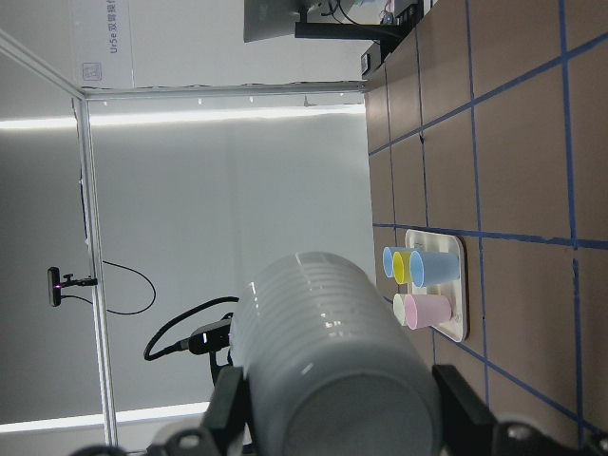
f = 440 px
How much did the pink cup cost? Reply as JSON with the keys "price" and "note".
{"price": null, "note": "The photo does not show what the pink cup cost."}
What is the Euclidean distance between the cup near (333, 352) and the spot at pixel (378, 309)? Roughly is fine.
3 centimeters
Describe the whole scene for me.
The view is turned sideways, with a large, blurry grey object close to the camera at the bottom. Beyond it, several colourful cups sit with a pale tray on a brown surface marked with blue lines. On the left are a plain pale wall or panel, a metal frame and some black equipment with cables.
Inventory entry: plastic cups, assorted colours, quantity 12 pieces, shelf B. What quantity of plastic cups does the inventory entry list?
The entry lists 12 pieces.
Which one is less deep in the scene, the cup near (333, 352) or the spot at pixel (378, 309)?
the cup near (333, 352)
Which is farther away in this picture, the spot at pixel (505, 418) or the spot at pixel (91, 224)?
the spot at pixel (91, 224)
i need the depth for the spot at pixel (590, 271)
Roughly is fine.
55 centimeters
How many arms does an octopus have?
An octopus has eight arms.
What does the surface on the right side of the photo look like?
It is a brown surface divided into large squares by dark blue lines.
